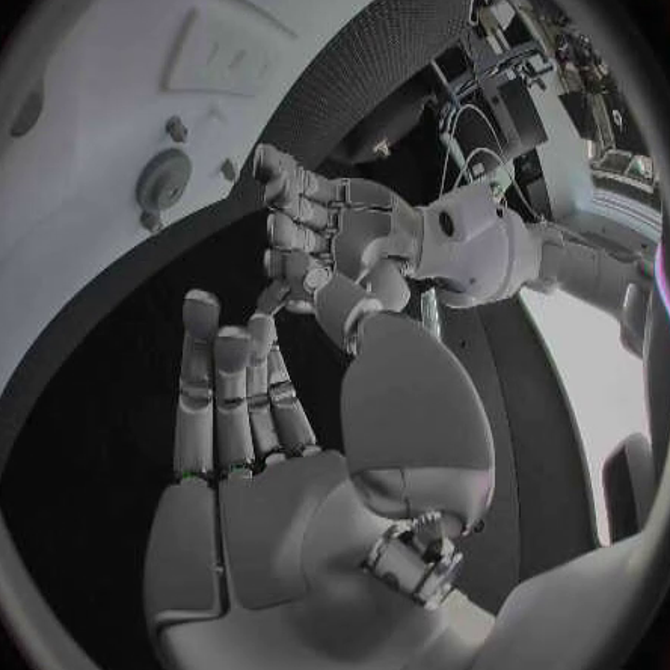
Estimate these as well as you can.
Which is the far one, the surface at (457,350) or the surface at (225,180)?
The surface at (457,350).
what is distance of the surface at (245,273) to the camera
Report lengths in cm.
76.0 centimeters or so.
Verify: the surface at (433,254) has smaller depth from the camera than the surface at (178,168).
No
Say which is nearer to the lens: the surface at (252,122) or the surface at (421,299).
The surface at (252,122) is the nearer one.
